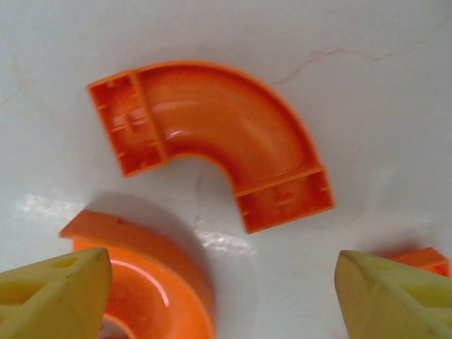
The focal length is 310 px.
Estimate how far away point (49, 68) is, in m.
0.11
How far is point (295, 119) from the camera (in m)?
0.10
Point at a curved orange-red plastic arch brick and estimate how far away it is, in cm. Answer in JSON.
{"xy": [207, 134], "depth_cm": 10.3}
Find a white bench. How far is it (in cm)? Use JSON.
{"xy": [379, 60], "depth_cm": 10.9}
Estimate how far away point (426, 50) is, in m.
0.11
